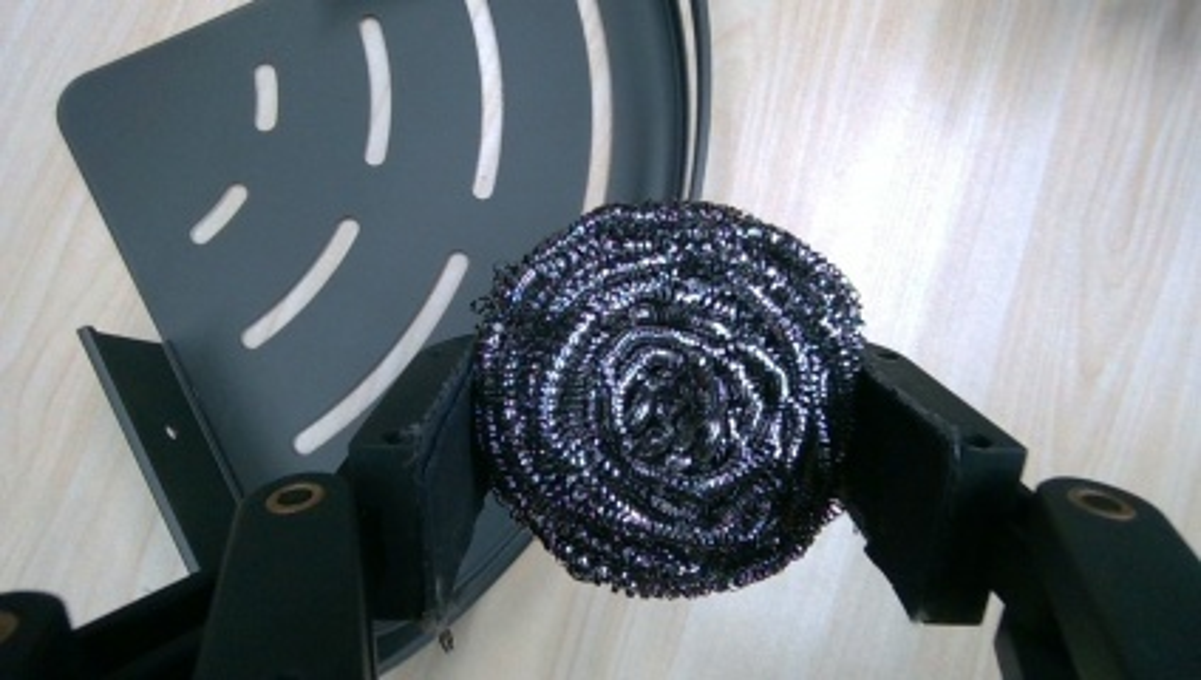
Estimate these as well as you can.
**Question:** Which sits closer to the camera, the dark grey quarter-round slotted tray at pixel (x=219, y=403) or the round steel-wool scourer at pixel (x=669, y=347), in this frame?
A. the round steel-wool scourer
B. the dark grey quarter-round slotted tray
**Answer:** A. the round steel-wool scourer

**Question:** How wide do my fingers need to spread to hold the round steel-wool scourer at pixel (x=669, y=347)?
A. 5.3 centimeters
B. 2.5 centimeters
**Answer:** A. 5.3 centimeters

